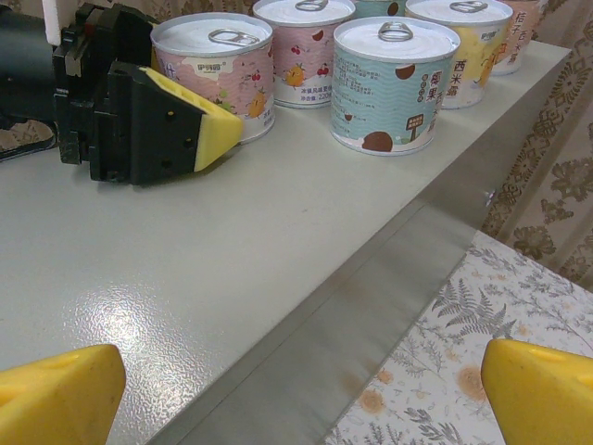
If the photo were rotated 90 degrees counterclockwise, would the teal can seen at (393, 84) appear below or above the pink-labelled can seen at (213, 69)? above
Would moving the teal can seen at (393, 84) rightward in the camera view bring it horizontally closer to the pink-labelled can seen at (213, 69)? no
